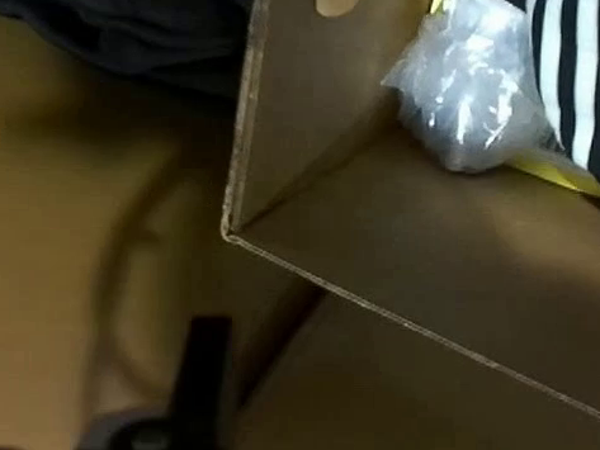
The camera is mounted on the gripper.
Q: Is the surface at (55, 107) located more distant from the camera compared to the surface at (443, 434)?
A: yep
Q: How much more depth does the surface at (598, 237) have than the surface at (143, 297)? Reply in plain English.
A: Estimated 3.8 inches.
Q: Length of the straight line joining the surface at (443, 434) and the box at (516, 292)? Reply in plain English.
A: The distance is about 3.4 inches.
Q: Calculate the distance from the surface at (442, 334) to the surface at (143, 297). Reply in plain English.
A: Approximately 5.5 inches.
